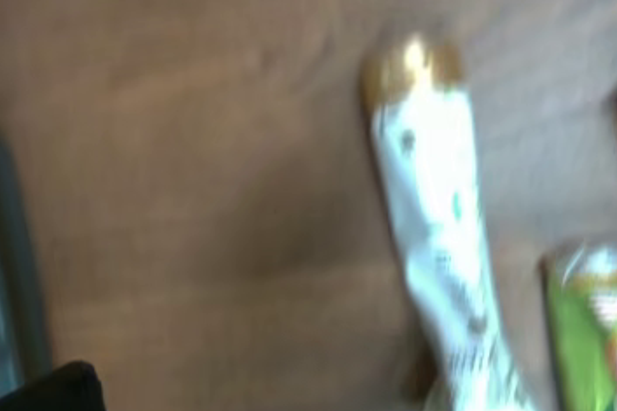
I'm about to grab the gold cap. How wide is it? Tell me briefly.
About 0.9 inches, judging by the image.
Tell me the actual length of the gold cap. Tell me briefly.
close to 1.8 inches
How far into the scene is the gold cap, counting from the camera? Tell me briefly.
10.0 inches from the camera.
